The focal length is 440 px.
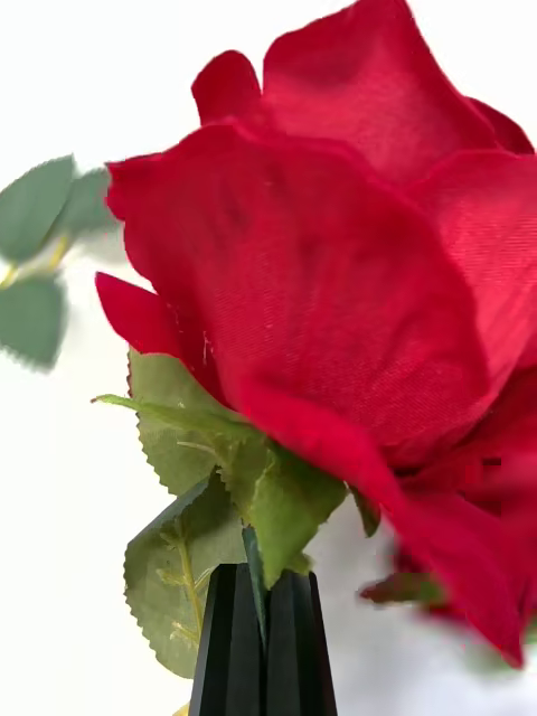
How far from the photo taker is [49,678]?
0.446 feet

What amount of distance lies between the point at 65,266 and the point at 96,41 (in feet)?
0.409

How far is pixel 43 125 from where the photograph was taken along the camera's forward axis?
0.196 metres

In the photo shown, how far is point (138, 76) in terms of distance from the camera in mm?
210

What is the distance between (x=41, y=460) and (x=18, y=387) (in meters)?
0.029

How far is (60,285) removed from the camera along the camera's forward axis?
170 millimetres

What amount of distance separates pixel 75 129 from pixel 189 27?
0.281ft

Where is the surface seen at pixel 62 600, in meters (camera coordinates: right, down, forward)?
(-0.067, 0.080, 0.143)

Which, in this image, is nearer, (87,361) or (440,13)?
(87,361)

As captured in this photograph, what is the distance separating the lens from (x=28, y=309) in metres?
0.145

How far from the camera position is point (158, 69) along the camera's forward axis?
213 millimetres

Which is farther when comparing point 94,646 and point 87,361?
point 87,361

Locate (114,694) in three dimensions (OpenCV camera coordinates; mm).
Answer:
(-48, 106, 136)

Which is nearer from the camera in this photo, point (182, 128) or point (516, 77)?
point (182, 128)

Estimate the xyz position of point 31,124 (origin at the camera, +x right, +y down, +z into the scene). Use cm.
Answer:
(-10.5, -10.5, 19.5)

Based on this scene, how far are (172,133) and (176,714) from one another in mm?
227

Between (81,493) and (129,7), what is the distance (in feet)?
0.784

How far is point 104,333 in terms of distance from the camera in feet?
0.561

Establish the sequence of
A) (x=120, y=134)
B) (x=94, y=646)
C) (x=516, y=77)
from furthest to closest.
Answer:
1. (x=516, y=77)
2. (x=120, y=134)
3. (x=94, y=646)

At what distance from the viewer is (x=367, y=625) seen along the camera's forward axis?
15.0 cm

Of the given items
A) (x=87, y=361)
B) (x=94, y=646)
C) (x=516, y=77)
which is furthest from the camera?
(x=516, y=77)

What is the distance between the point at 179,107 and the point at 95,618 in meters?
0.215

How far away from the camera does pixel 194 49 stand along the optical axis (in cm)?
21.9
